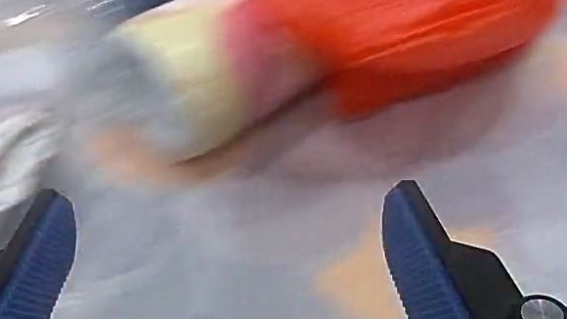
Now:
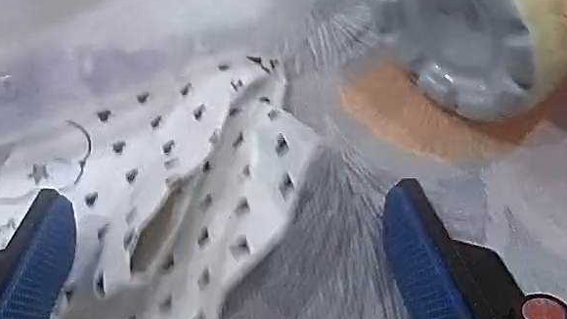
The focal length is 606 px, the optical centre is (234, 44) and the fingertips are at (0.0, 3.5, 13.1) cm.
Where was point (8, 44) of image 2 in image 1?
out of view
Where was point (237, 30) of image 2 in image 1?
[40, 92]
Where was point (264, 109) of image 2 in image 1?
[35, 141]
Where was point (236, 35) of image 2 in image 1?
[39, 94]
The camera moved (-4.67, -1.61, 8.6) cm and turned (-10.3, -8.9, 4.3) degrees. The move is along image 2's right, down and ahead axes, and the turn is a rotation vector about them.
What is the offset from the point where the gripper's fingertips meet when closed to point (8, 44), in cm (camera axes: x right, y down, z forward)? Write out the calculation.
Same point in image 1: out of view, so can't triangulate
Depth ≈ 14.7 cm
Right of the camera ≈ -5.8 cm
Down from the camera ≈ 0.0 cm
From the fingertips = (right, down, depth) - fingertips = (-5.8, 0.0, 14.7) - (0.0, 3.5, 13.1) = (-5.8, -3.5, 1.6) cm
Between the fingers? no
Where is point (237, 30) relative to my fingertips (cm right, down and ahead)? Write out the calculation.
Same point in image 1: (40, 92)
Lens distortion: too large to triangulate
Depth ≈ 15.9 cm
Right of the camera = (x - centre x) * depth / focal length = (237 - 234) * 15.9 / 606 = 0.1 cm
Down from the camera = (y - centre y) * depth / focal length = (30 - 44) * 15.9 / 606 = -0.4 cm
From the fingertips = (right, down, depth) - fingertips = (0.1, -0.4, 15.9) - (0.0, 3.5, 13.1) = (0.1, -3.9, 2.8) cm
Between the fingers? no
